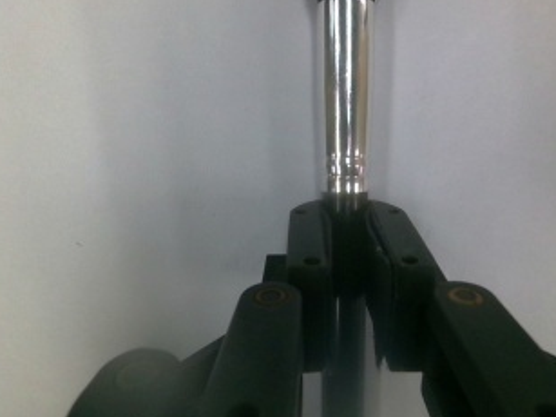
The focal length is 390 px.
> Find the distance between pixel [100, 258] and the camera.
12.2 centimeters.
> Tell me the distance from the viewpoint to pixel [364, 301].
9.1 centimeters.
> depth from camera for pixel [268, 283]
7.1 centimeters.
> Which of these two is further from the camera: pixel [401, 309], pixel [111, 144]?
Pixel [111, 144].
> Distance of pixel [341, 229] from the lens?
9.1 centimeters.
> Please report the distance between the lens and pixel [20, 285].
12.7 centimeters.
